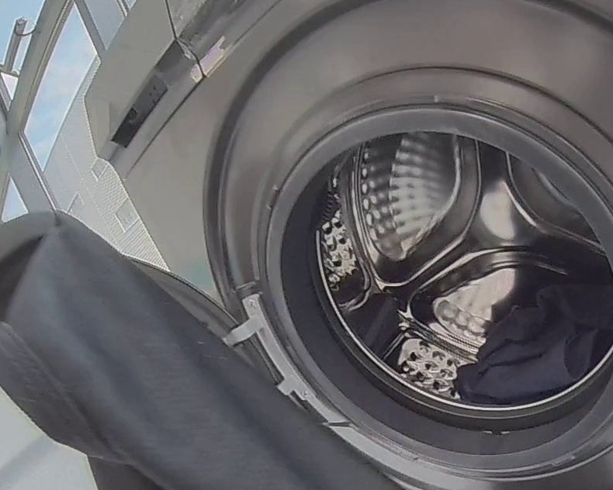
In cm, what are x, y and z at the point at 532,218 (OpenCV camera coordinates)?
(28.3, -4.5, 46.9)

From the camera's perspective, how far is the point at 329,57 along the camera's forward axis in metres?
0.267

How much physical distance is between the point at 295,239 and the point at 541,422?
0.282 metres

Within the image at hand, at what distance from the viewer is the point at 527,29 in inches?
7.36

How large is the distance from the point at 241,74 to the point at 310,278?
0.675 feet

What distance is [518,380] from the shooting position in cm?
36.3

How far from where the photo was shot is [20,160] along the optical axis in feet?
8.149

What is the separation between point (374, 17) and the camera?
23.6 cm

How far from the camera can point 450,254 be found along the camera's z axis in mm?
566

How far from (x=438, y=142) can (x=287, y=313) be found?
1.036 feet

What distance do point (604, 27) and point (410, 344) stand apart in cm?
54.2

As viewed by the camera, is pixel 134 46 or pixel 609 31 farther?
pixel 134 46

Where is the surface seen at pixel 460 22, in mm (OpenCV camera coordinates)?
(80, -128, 208)

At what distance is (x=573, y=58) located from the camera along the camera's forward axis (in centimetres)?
17.7

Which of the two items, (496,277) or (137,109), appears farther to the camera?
(496,277)

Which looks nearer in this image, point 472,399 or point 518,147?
point 518,147

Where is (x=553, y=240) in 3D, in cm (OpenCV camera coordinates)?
(31.3, -1.8, 46.3)

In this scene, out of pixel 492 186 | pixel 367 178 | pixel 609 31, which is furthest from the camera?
pixel 367 178

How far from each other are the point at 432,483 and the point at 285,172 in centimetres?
33.6

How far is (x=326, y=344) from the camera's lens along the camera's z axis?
40.8 cm

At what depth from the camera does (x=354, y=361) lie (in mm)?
425

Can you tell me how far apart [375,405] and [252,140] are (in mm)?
280

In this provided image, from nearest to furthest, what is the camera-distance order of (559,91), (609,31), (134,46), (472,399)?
(609,31), (559,91), (134,46), (472,399)
